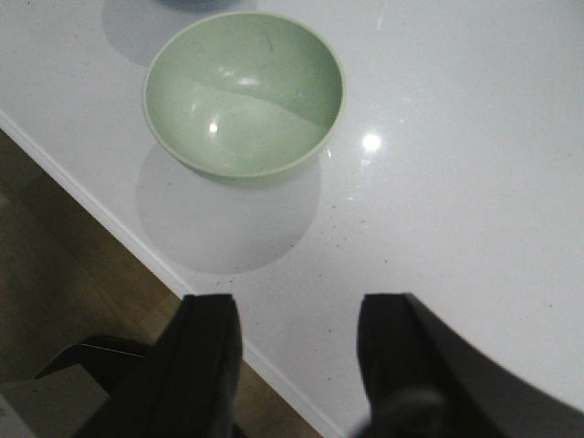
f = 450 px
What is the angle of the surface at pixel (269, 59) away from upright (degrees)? Approximately 28°.
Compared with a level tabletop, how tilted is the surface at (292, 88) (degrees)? Approximately 48°.
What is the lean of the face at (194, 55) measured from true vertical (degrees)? Approximately 20°.
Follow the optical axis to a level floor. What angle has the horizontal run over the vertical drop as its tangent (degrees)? Approximately 24°.
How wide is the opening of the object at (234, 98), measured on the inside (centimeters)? Approximately 12 centimeters.
